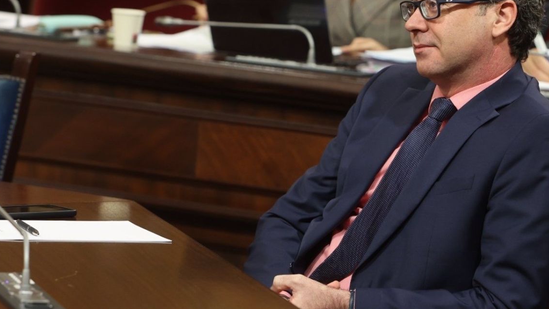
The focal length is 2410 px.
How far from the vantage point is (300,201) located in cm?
463

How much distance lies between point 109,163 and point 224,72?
57 centimetres

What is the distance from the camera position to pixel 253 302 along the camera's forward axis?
317 centimetres

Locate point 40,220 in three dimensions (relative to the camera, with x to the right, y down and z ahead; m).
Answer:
(-0.38, 0.11, 3.88)

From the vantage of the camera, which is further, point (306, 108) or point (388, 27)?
point (388, 27)

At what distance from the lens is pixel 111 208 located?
418cm

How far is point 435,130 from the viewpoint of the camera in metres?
4.27

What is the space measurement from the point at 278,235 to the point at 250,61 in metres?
1.67

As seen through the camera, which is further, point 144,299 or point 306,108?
point 306,108

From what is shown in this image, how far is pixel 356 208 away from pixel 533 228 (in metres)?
0.66

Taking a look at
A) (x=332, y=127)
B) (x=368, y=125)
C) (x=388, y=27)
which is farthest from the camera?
(x=388, y=27)

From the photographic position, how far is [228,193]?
615 centimetres

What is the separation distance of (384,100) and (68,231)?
3.39 ft

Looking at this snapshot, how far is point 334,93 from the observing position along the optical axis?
226 inches

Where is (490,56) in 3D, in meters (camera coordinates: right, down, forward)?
(0.38, -0.17, 4.23)

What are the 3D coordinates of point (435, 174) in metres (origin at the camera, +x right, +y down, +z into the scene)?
(0.27, 0.03, 4.07)

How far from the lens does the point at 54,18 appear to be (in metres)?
7.33

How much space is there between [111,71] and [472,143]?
231 centimetres

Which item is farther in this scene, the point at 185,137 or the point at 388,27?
the point at 388,27

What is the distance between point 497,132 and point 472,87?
25 cm

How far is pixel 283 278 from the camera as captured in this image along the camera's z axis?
13.3 ft

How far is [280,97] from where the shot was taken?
19.5 ft

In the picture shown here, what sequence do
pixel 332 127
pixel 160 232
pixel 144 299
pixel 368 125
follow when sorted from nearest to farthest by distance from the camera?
pixel 144 299 < pixel 160 232 < pixel 368 125 < pixel 332 127
